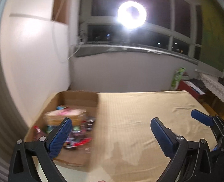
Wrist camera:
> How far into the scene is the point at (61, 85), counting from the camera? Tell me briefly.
About 61.6 centimetres.
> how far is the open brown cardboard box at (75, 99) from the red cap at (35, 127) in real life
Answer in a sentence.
My estimate is 19.4 centimetres.
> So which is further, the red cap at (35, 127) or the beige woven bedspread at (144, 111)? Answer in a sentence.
The beige woven bedspread is further away.
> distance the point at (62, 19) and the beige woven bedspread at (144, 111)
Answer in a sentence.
It comes to 85.8 centimetres.
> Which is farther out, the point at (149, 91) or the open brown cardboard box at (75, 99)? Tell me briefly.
Farther: the point at (149, 91)
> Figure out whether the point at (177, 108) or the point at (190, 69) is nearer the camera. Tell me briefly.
Going with the point at (177, 108).
